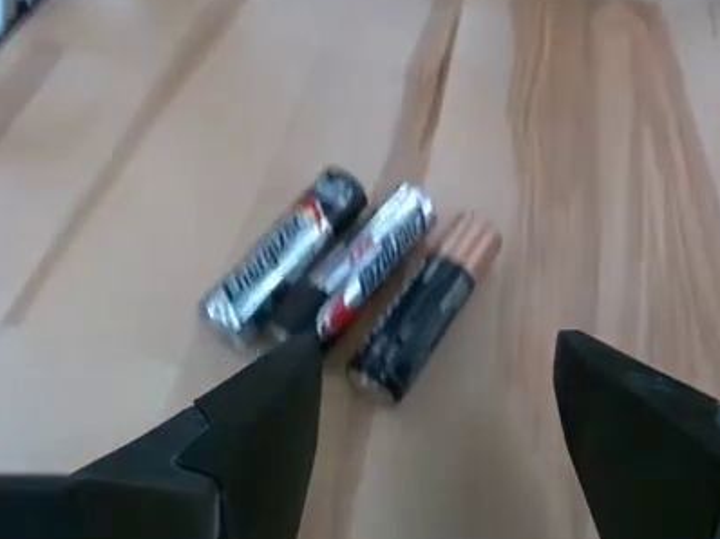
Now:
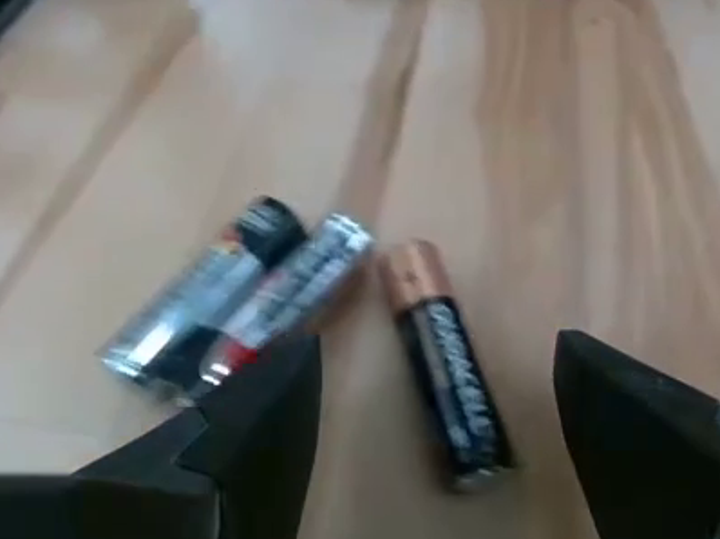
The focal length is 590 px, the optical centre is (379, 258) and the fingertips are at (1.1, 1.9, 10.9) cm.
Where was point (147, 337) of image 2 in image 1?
[241, 288]
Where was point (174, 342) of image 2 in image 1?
[267, 296]
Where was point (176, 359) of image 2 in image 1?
[268, 309]
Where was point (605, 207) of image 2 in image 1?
[617, 199]
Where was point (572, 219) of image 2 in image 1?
[588, 209]
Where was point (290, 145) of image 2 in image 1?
[339, 124]
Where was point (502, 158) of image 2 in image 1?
[529, 150]
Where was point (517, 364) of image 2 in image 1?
[538, 336]
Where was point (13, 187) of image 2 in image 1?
[74, 138]
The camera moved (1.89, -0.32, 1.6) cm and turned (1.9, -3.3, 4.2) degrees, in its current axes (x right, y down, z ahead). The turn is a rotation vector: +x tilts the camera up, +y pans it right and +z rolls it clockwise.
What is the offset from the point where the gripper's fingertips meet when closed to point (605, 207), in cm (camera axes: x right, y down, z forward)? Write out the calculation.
Same point in image 1: (617, 199)
Lens distortion: small
With the camera's turn undone = (617, 199) rotated by (-1.9, 3.3, -4.2) degrees = (652, 199)
Disparity in x = 652 - 605 = 47 px
Pixels from centre = 652 - 379 = 273 px
Depth = (focal length × move right - pixels from centre × move ahead) / disparity = (590 × 1.89 - 273 × 1.6) / 47 = (1115.1 - 436.8) / 47 = 678.3 / 47 = 14.4 cm
Right of the camera = (x - centre x) × depth / focal length = (605 - 379) × 14.4 / 590 = 5.5 cm
Down from the camera = (y - centre y) × depth / focal length = (207 - 258) × 14.4 / 590 = -1.2 cm
From the fingertips = (right, down, depth) - fingertips = (5.5, -1.2, 14.4) - (1.1, 1.9, 10.9) = (4.4, -3.1, 3.5) cm
Between the fingers? no
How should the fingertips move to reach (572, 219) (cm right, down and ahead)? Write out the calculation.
Same point in image 1: (588, 209)
Lens distortion: small
With the camera's turn undone = (588, 209) rotated by (-1.9, 3.3, -4.2) degrees = (623, 211)
Disparity in x = 623 - 572 = 51 px
Pixels from centre = 623 - 379 = 244 px
Depth = (focal length × move right - pixels from centre × move ahead) / disparity = (590 × 1.89 - 244 × 1.6) / 51 = (1115.1 - 390.4) / 51 = 724.7 / 51 = 14.2 cm
Right of the camera = (x - centre x) × depth / focal length = (572 - 379) × 14.2 / 590 = 4.6 cm
Down from the camera = (y - centre y) × depth / focal length = (219 - 258) × 14.2 / 590 = -0.9 cm
From the fingertips = (right, down, depth) - fingertips = (4.6, -0.9, 14.2) - (1.1, 1.9, 10.9) = (3.5, -2.8, 3.3) cm
Between the fingers? no
